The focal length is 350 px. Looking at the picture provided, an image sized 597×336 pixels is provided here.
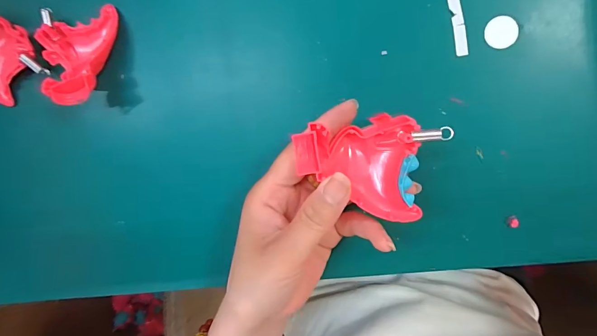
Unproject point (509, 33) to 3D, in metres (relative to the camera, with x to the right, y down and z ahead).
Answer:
(0.137, -0.087, 0.226)

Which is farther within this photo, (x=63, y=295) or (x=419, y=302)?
(x=63, y=295)

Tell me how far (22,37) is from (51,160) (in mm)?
245

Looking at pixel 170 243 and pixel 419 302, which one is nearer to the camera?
pixel 419 302

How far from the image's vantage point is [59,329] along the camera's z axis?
75.0cm

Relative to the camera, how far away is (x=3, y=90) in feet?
0.89

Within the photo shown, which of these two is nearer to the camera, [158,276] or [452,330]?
[452,330]

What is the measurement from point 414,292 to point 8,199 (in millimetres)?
455

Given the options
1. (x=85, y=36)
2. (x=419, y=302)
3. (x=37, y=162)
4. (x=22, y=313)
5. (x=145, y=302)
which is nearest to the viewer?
(x=85, y=36)

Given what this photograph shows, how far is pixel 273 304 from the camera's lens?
0.21 m

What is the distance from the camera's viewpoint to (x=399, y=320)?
290 mm

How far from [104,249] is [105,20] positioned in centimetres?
43.2

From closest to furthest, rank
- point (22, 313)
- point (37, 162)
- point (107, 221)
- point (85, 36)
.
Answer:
point (85, 36) → point (37, 162) → point (107, 221) → point (22, 313)

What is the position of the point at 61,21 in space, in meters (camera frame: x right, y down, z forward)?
(-0.172, -0.106, 0.254)

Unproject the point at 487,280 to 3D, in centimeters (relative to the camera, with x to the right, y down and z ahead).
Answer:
(20.4, 12.1, 37.7)

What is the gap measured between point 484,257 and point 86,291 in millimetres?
556

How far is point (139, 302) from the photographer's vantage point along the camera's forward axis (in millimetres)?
981

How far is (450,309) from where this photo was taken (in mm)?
304

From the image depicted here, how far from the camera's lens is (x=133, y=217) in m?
0.61

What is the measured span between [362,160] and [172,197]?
53.8 centimetres

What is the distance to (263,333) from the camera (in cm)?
23.6

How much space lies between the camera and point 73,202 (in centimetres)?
50.1

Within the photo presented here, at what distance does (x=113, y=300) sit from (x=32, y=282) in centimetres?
50.7
